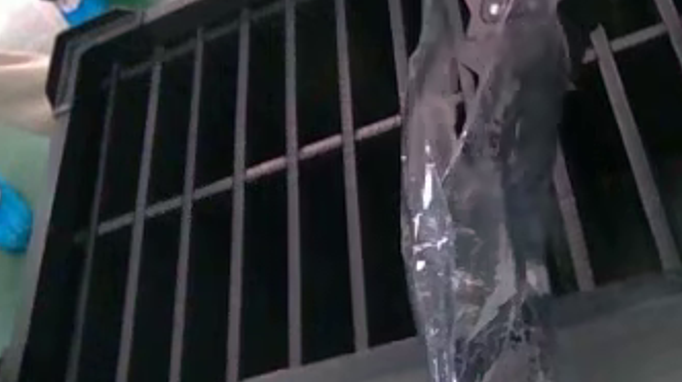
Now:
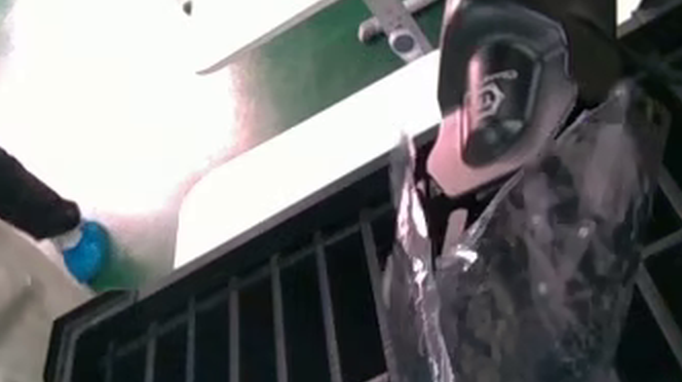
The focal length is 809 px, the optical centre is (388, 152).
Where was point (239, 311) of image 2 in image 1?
[249, 42]
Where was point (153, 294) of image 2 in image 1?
[159, 18]
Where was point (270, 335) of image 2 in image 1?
[279, 71]
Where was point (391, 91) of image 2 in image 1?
out of view
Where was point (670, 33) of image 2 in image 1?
out of view
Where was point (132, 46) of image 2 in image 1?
out of view
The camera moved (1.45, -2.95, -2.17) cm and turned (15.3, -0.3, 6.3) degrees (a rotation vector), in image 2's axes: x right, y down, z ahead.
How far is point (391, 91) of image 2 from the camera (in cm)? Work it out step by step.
Match in image 1: out of view, so can't triangulate
Estimated depth ~ 89.0 cm
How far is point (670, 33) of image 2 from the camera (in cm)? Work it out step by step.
Match in image 1: out of view, so can't triangulate
Estimated depth ~ 54.9 cm
